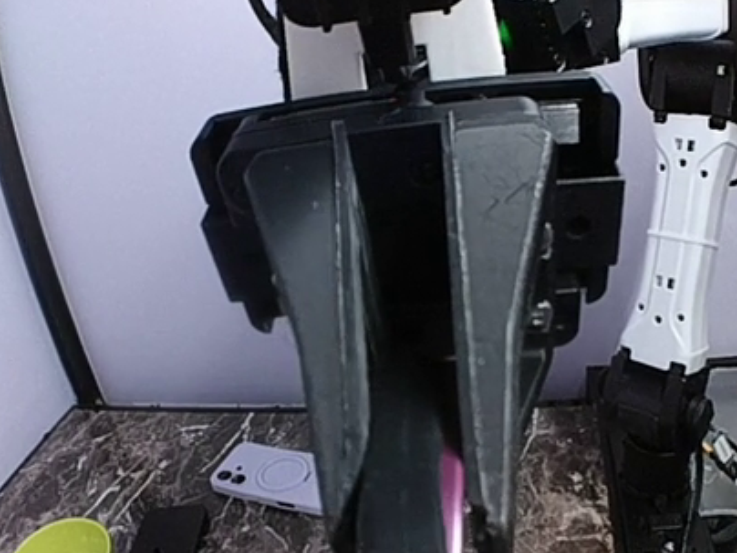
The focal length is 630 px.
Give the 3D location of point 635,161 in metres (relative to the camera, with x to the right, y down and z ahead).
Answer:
(0.281, -0.126, 0.617)

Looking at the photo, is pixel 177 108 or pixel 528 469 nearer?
pixel 528 469

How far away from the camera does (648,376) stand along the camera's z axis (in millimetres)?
442

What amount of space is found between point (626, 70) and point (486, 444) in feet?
1.962

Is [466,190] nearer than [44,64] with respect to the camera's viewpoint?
Yes

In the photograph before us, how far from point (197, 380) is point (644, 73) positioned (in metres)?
0.697

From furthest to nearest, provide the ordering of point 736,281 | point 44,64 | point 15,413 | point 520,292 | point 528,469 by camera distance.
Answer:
1. point 15,413
2. point 44,64
3. point 736,281
4. point 528,469
5. point 520,292

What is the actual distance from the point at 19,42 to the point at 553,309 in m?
0.819

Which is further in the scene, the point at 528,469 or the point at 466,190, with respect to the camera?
the point at 528,469

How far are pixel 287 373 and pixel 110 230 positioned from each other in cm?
30.6

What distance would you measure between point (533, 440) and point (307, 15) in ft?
1.922

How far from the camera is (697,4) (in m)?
0.328

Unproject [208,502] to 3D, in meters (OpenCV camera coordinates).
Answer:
(-0.169, 0.232, 0.609)

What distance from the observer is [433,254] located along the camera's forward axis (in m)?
0.133

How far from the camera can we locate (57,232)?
2.671 ft

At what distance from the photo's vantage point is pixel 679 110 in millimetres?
405

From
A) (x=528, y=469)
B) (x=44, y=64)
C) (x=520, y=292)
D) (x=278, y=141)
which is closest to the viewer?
(x=520, y=292)

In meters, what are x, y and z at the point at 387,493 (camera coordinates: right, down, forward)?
(0.002, 0.028, 0.078)

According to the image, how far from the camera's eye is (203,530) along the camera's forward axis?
0.565 meters

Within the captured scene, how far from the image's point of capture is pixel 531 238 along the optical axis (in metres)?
0.104

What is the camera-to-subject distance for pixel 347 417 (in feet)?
0.299

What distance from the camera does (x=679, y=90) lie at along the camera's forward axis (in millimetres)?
397

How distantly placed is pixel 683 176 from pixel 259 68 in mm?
455
